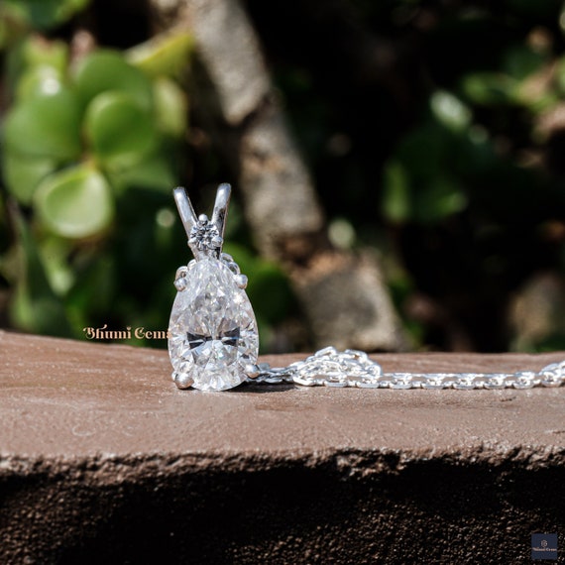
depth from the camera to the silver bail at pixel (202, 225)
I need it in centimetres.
Close to 12.6 centimetres.
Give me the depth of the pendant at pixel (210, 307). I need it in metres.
The pendant at pixel (210, 307) sits about 0.125 metres away.
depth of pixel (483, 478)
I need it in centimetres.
About 11.4 centimetres from the camera.
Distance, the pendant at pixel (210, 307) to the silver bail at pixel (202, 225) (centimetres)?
Straight line: 0.8 centimetres.
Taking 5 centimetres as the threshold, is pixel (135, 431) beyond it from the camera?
Yep.
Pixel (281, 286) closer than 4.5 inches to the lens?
Nope.
